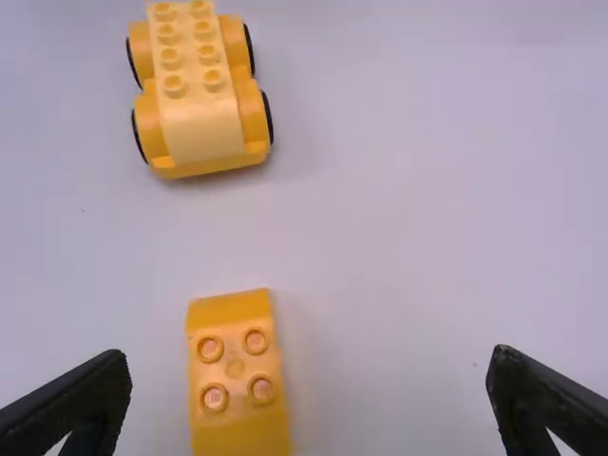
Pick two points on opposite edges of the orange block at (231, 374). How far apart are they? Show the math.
Real size ≈ 3.2 cm
Endpoints: (188, 378), (282, 371)
Size in pixels = √((282 - 188)² + (378 - 371)²) = 94 px
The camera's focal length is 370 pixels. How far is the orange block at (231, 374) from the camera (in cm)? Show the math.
Distance from the camera = focal length × real size / size in pixels = 370 × 3.2 / 94 = 12.6 cm
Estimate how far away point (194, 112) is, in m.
0.15
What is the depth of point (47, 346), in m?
0.15
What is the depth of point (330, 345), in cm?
15.3
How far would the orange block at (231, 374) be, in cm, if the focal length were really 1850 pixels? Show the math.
Distance from the camera = focal length × real size / size in pixels = 1850 × 3.2 / 94 = 63.0 cm
